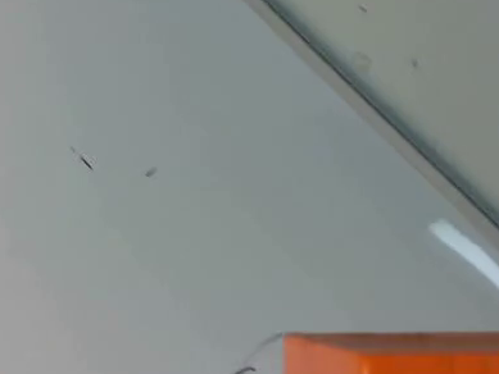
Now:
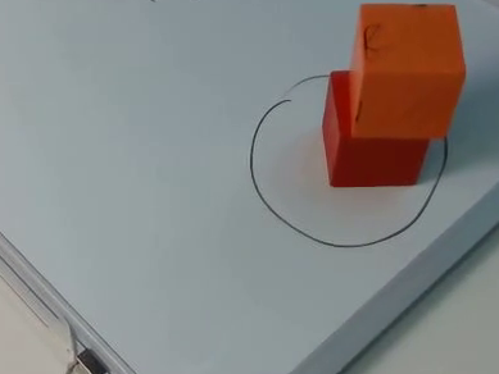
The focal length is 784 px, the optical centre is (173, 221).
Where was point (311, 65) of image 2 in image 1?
[283, 317]
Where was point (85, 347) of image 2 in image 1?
out of view
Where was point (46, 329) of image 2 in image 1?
out of view
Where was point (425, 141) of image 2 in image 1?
out of view
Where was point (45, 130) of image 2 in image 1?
out of view
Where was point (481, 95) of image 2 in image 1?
out of view
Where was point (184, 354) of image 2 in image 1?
out of view
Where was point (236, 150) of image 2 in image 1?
out of view
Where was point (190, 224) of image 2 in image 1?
out of view
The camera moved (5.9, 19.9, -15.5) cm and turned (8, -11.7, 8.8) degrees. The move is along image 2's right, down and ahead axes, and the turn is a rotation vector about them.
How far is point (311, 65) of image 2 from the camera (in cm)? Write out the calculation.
Match in image 1: (283, 317)
Lens distortion: small
Corrected for the turn = (283, 317) rotated by (-8, 11.7, -8.8) degrees = (482, 407)
Parallax in y = 407 - 65 = 342 px
Pixels from centre = 407 - 221 = 186 px
Depth = (focal length * move down - pixels from centre * move ahead) / parallax = (784 * 19.9 - 186 * (-15.5)) / 342 = (15601.6 - (-2883)) / 342 = 18484.6 / 342 = 54.0 cm
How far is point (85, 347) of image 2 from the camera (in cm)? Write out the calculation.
Match in image 1: out of view, so can't triangulate
Depth ≈ 43.4 cm
